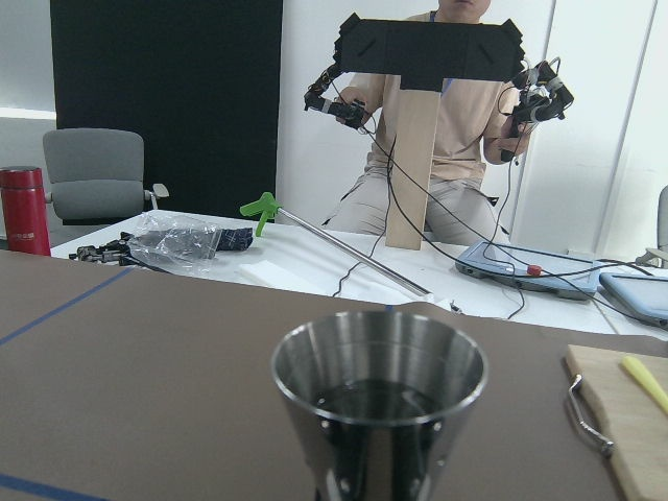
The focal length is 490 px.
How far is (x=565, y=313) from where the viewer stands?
0.943 metres

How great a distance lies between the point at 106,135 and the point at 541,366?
7.840ft

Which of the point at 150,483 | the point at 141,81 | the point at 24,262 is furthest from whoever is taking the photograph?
the point at 141,81

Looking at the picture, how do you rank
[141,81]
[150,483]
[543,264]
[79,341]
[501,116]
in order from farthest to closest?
[141,81]
[501,116]
[543,264]
[79,341]
[150,483]

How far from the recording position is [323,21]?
91.95 inches

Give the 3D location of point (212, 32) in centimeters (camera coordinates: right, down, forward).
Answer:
(-58.7, -106.0, 233.2)

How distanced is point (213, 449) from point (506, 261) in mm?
893

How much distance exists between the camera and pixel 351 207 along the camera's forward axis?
61.48 inches

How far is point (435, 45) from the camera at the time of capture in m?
1.117

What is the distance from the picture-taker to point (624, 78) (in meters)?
2.229

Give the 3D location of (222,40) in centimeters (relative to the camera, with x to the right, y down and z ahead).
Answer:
(-53.8, -102.7, 233.7)

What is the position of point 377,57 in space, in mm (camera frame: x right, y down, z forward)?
(102, -465, 1155)

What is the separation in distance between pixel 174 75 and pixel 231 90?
0.290 metres

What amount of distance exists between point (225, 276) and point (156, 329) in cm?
43.6

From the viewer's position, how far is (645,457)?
389 millimetres

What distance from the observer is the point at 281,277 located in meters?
0.999

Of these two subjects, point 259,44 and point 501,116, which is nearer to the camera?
point 501,116

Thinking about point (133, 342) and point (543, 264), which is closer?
point (133, 342)

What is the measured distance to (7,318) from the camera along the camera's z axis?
57.6 centimetres

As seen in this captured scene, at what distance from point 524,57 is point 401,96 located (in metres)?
0.291

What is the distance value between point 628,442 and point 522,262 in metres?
0.700

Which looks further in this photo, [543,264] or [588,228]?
[588,228]

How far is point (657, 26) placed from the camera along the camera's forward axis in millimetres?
2140
